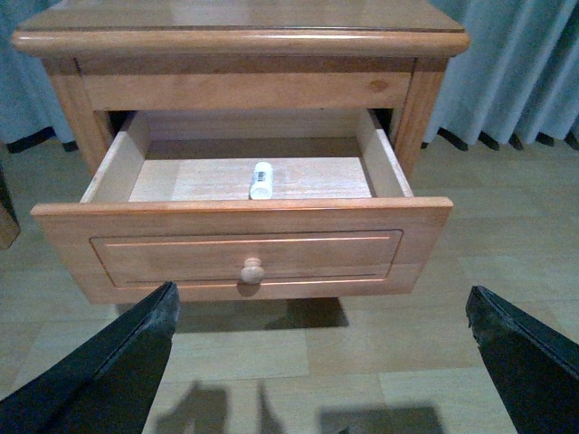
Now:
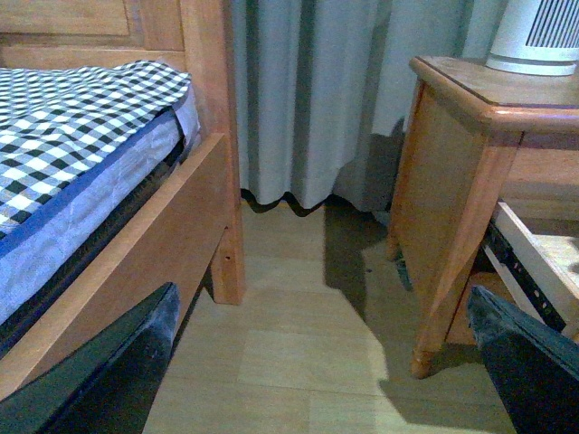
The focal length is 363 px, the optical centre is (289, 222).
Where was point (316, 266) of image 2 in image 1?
hidden
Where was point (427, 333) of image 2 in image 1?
hidden
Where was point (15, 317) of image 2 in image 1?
out of view
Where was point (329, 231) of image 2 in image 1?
hidden
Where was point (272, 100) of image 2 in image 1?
hidden
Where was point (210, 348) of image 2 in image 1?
hidden
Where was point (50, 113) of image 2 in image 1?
out of view
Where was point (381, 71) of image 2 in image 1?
out of view
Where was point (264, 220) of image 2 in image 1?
hidden
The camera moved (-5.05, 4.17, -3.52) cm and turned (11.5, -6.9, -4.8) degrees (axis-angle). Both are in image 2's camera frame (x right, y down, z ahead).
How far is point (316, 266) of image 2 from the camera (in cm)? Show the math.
Match in image 1: hidden, so can't triangulate
Estimated depth ≈ 91.9 cm
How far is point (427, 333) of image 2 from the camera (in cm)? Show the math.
Match in image 1: hidden, so can't triangulate
Estimated depth ≈ 57.0 cm
